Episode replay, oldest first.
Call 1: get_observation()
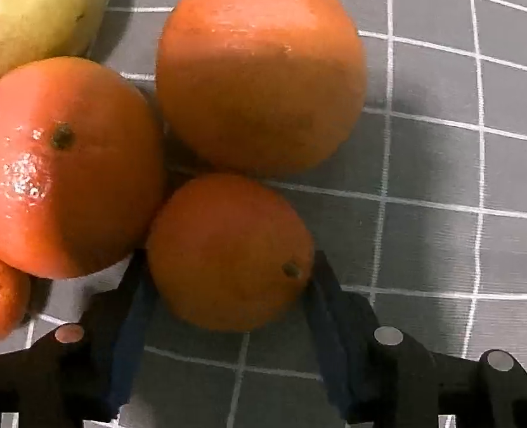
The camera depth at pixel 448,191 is 134 millimeters.
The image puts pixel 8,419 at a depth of 115 millimeters.
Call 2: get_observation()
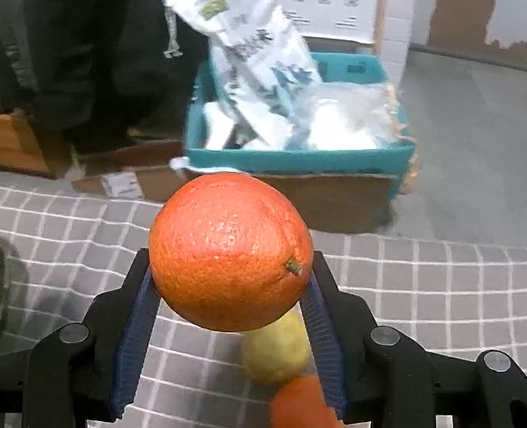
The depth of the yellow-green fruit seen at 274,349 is 311 millimeters.
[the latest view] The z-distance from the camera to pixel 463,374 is 73 millimeters.
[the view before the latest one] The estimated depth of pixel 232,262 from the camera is 93 millimeters.
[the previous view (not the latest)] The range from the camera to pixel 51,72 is 88 millimeters.
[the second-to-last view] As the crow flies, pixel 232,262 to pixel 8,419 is 118 millimeters.
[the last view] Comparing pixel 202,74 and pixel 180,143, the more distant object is pixel 180,143.
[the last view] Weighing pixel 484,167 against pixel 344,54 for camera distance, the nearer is pixel 344,54.
